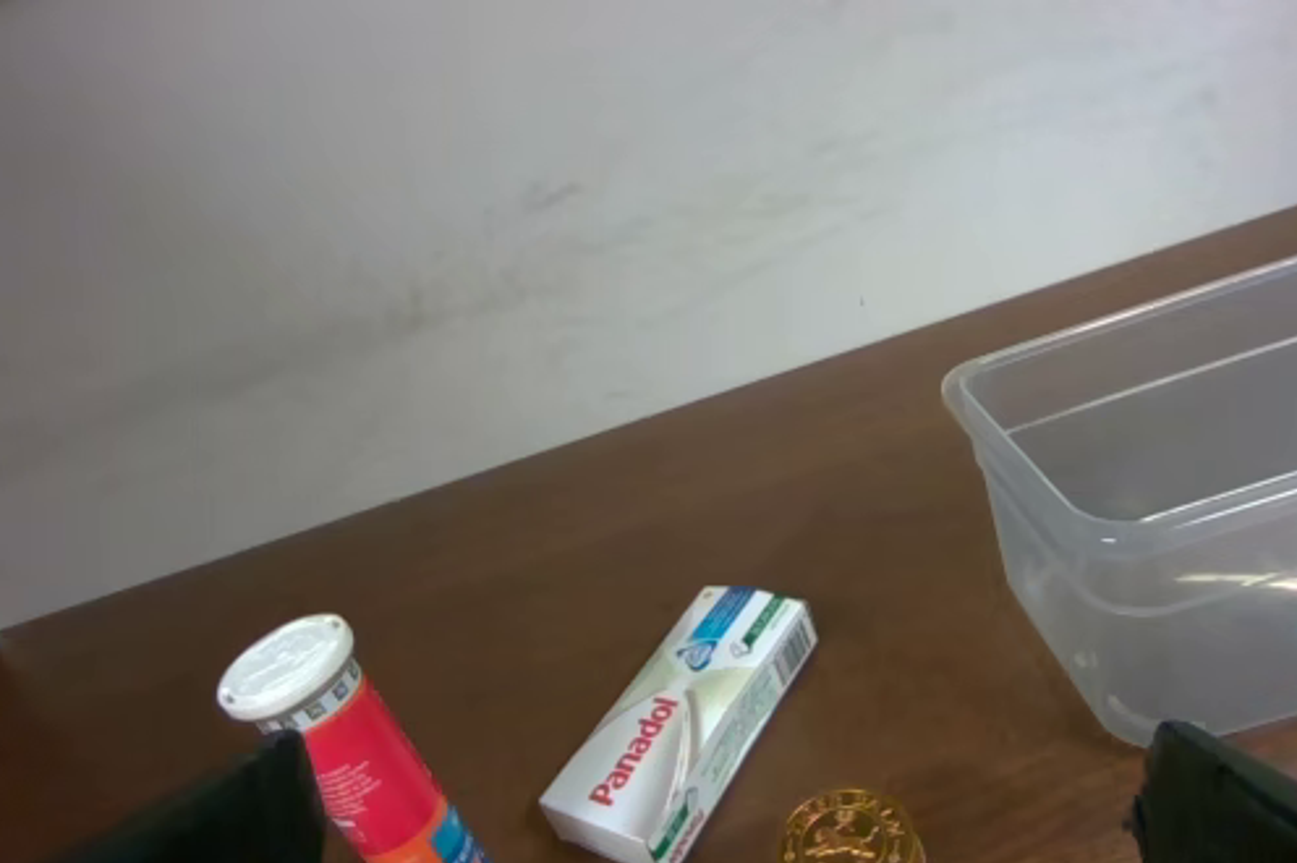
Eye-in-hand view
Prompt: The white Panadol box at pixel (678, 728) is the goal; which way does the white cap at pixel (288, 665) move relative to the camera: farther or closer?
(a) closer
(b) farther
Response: b

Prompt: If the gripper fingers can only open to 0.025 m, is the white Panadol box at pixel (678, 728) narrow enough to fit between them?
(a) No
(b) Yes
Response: a

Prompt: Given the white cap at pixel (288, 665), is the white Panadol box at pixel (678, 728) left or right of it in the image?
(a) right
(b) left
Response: a

